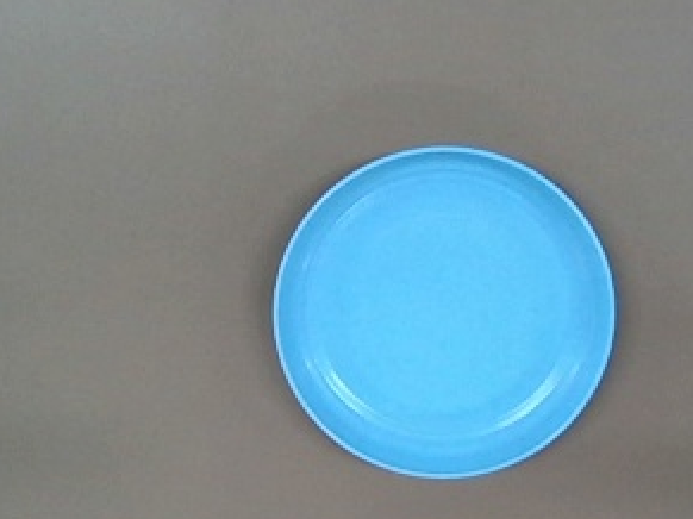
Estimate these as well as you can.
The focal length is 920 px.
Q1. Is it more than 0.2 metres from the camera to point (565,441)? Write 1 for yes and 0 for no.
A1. 1

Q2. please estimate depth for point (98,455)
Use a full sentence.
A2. The estimated depth of point (98,455) from the camera is 0.596 metres.

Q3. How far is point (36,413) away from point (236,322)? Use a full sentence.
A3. As the crow flies, point (36,413) to point (236,322) is 0.144 metres.

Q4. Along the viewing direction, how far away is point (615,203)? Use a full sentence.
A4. The z-distance from the camera to point (615,203) is 0.539 metres.

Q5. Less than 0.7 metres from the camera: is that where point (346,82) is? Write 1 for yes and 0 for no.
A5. 1

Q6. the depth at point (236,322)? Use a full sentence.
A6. Point (236,322) lies at roughly 0.572 metres from the camera.

